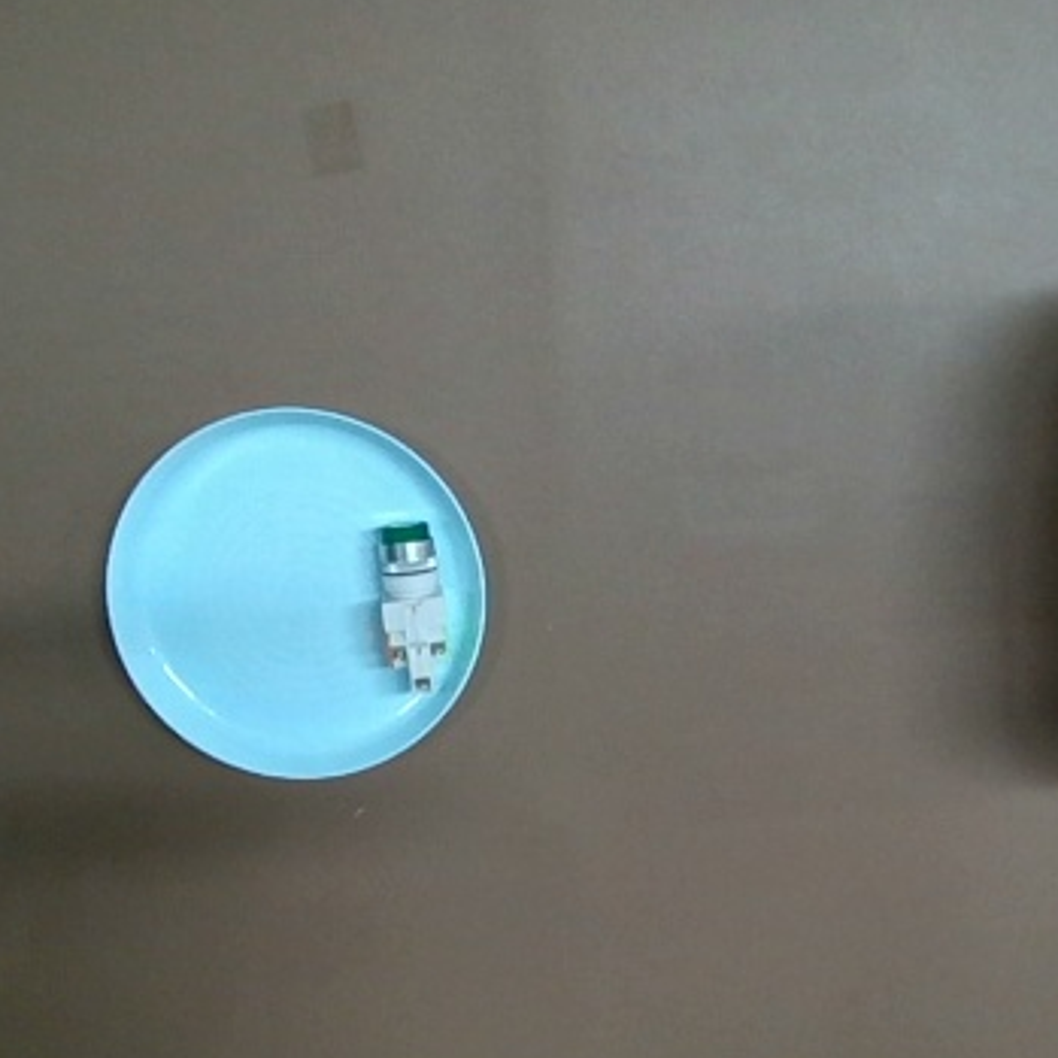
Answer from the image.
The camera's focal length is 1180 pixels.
What depth does the camera see the blue plate @ x=244, y=586 at? Measure in inches. Round it. 23
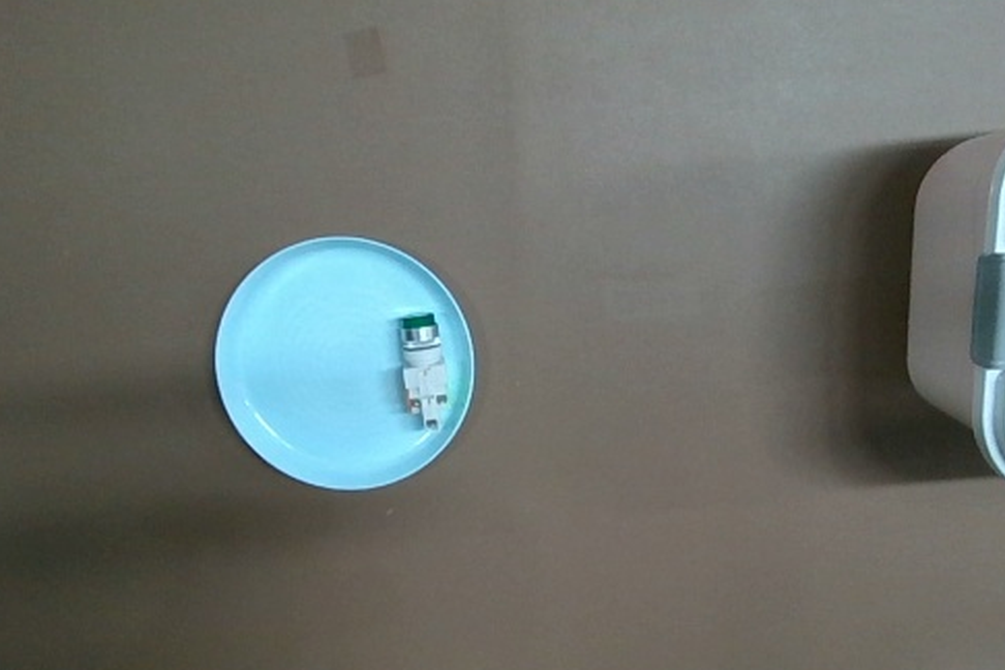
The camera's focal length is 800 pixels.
What depth does the camera see the blue plate @ x=309, y=362 at? Measure in inches. Round it. 23
